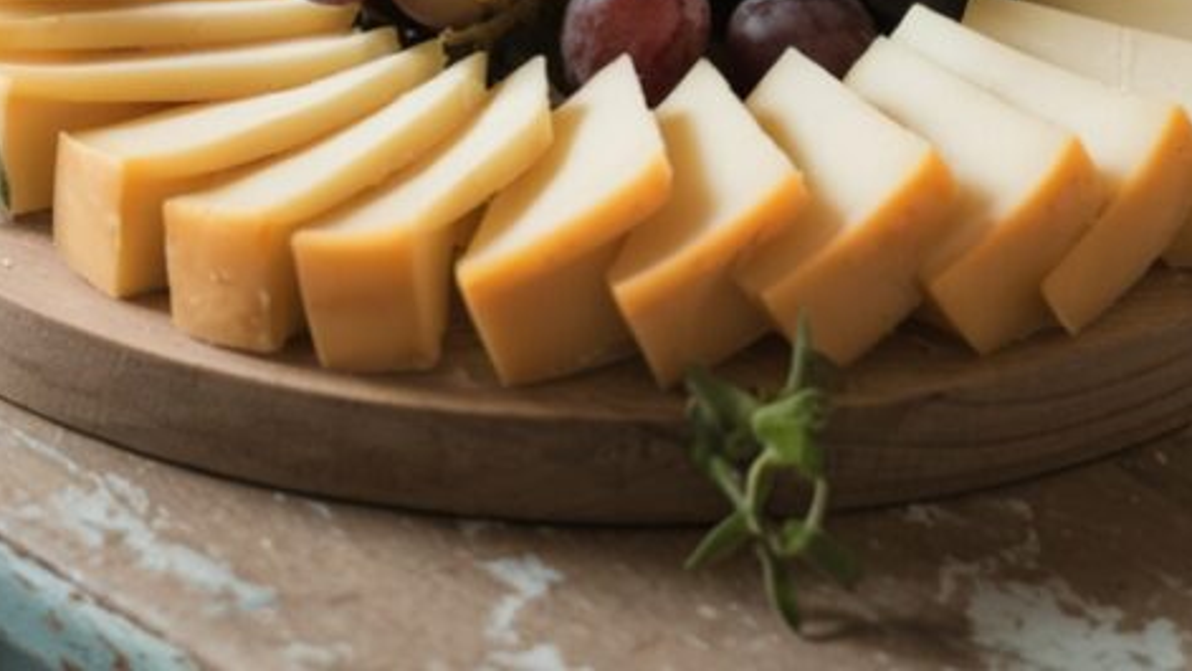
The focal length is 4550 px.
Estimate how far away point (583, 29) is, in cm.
89.5
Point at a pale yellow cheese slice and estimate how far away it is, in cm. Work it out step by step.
Location: (196, 155)
Edges: (56, 234), (439, 44)
Span in pixels = √((439 - 56)² + (234 - 44)²) = 428 px
Actual span ≈ 8.1 cm
Depth = focal length × actual span / span in pixels = 4550 × 8.1 / 428 = 86.1 cm
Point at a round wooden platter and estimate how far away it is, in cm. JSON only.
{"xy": [603, 413], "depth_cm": 84.2}
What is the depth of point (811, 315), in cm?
84.4
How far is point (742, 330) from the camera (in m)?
0.85
